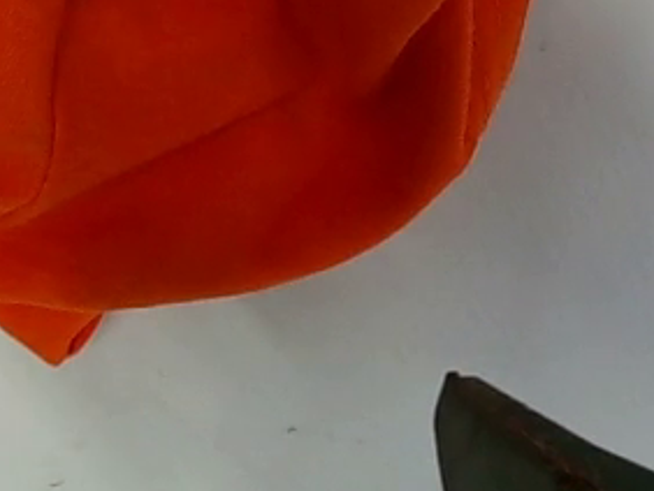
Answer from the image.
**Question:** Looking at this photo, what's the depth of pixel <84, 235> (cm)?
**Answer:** 15.9 centimeters.

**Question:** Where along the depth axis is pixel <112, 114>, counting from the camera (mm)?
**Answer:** 169 millimeters.

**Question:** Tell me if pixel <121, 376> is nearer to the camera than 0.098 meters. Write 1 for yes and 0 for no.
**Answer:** 0

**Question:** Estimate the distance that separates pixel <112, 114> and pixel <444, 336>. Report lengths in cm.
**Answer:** 9.5 centimeters.

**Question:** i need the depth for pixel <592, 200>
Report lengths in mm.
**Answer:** 201 millimeters.

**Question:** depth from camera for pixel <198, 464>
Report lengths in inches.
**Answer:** 9.4 inches.

